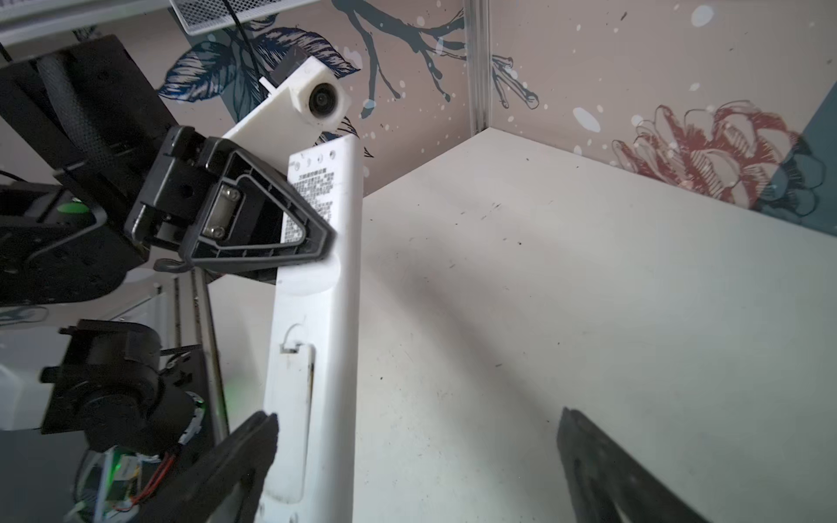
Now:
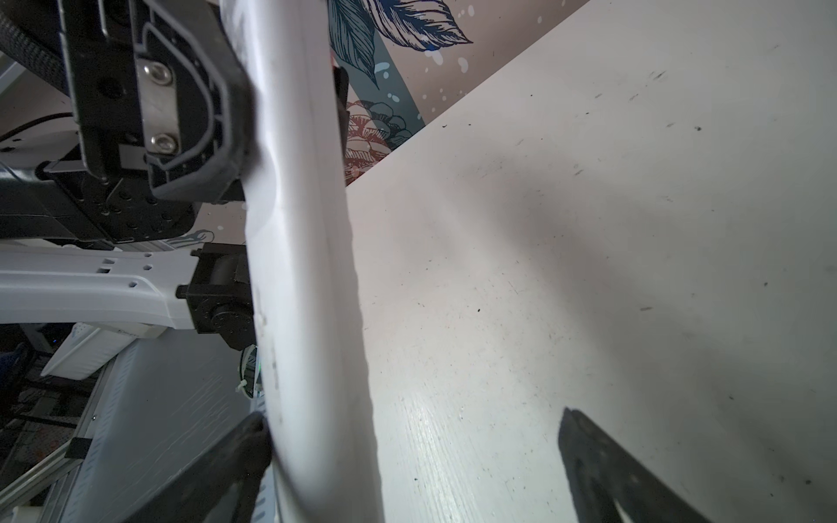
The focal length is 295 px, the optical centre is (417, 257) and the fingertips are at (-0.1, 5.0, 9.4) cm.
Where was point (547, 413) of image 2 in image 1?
[438, 460]
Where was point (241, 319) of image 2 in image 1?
[124, 404]
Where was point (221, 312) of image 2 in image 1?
[99, 397]
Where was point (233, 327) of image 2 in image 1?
[107, 417]
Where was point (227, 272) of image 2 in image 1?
[112, 350]
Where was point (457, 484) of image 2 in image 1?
out of view
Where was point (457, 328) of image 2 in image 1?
[363, 396]
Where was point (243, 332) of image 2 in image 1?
[122, 421]
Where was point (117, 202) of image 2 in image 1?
[46, 259]
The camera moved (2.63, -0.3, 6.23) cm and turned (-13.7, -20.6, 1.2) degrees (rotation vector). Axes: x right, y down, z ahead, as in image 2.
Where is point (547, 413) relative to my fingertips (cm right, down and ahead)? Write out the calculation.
Same point in image 1: (438, 460)
Lens distortion: small, but non-square pixels can throw off triangulation
Estimated depth: about 22.9 cm
Right of the camera: about 10.1 cm
Down from the camera: about 11.4 cm
Offset = (right, down, depth) - fingertips = (10.1, 11.4, 22.9) - (-0.1, 5.0, 9.4) = (10.2, 6.4, 13.5) cm
Between the fingers? no
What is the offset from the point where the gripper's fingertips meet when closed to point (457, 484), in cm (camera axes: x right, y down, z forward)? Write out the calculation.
Same point in image 1: out of view, so can't triangulate
Estimated depth: about 23.3 cm
Right of the camera: about 3.2 cm
Down from the camera: about 16.9 cm
Offset = (right, down, depth) - fingertips = (3.2, 16.9, 23.3) - (-0.1, 5.0, 9.4) = (3.3, 11.9, 13.9) cm
Between the fingers? no
